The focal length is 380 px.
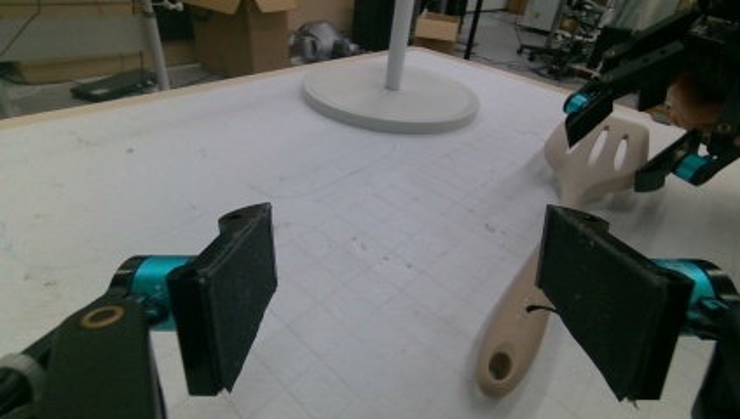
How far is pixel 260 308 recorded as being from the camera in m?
0.090

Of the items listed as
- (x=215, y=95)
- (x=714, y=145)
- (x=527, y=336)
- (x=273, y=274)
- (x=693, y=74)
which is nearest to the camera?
(x=273, y=274)

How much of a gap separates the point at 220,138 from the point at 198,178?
0.067m

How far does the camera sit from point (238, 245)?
79 mm

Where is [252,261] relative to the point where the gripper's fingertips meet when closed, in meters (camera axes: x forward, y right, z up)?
(-0.028, -0.036, -0.004)

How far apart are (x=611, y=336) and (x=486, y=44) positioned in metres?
4.018

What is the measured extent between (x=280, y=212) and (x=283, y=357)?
10.9 cm

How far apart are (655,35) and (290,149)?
0.910ft

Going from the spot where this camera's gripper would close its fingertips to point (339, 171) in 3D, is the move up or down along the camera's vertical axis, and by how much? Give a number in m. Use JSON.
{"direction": "up", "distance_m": 0.038}

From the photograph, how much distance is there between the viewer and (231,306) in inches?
2.93

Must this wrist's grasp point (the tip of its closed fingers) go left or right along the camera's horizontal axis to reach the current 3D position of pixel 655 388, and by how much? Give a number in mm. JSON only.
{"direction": "right", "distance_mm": 42}

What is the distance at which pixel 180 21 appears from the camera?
2.180 meters

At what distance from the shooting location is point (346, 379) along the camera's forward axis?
164 millimetres

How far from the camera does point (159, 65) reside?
170.8 cm

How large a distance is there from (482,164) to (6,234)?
0.336m

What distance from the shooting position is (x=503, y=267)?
0.231 meters

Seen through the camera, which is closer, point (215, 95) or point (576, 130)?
point (576, 130)

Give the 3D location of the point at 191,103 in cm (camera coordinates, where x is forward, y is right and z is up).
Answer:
(38.7, -18.4, 10.8)

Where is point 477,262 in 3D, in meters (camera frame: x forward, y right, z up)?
(0.233, 0.066, -0.033)

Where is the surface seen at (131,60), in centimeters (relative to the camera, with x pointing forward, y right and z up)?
(198.3, -125.8, 78.8)

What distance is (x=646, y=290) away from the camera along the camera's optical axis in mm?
66

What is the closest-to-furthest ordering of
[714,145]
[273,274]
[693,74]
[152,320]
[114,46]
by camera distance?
[152,320] → [273,274] → [714,145] → [693,74] → [114,46]

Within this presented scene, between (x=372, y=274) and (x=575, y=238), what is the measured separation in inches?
5.46

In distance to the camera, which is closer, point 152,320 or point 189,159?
point 152,320

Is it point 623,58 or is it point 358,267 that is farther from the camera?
point 623,58

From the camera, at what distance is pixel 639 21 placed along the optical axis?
2.956 m

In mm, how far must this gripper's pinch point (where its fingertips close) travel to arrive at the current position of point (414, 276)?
111
